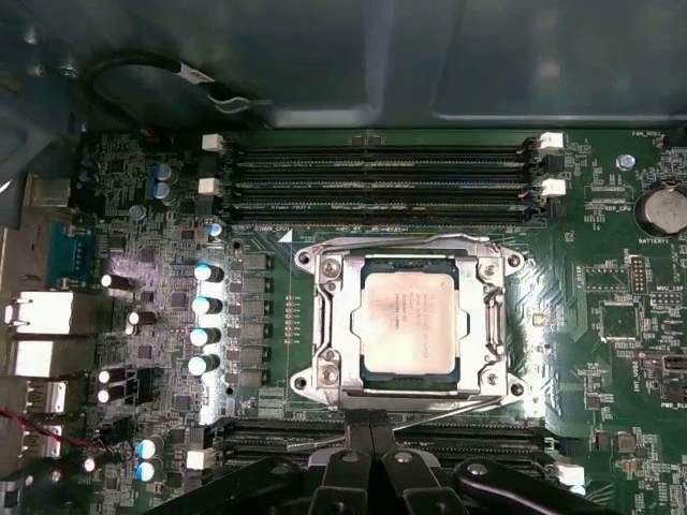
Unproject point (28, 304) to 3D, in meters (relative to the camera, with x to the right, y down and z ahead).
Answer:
(-0.126, 0.017, 0.170)

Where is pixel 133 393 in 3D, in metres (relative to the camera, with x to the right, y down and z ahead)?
(-0.090, 0.057, 0.183)

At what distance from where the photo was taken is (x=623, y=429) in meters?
0.179

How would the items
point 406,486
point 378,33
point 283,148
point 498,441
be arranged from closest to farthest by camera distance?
point 406,486 < point 378,33 < point 498,441 < point 283,148

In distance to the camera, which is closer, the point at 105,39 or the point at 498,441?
the point at 105,39

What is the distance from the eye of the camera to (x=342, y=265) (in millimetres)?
189

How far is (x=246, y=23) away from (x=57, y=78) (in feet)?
0.253

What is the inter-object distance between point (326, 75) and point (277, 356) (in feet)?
0.394

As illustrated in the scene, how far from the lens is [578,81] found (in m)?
0.163

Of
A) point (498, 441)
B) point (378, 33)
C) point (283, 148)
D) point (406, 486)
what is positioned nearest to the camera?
point (406, 486)

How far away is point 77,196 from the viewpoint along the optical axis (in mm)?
186

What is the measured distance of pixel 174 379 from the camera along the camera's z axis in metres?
0.192

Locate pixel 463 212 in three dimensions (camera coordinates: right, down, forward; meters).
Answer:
(0.055, -0.022, 0.192)

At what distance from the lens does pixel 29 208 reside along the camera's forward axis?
0.586ft

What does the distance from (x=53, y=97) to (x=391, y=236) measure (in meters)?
0.143

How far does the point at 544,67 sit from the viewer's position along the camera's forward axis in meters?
0.155

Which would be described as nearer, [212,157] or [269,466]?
[269,466]

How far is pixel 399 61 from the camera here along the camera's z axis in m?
0.154

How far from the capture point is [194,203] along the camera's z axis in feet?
0.664

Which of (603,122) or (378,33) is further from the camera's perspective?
(603,122)

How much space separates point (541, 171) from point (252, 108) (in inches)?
5.11

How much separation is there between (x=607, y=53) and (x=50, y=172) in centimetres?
22.9

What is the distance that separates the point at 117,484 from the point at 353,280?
0.139 m
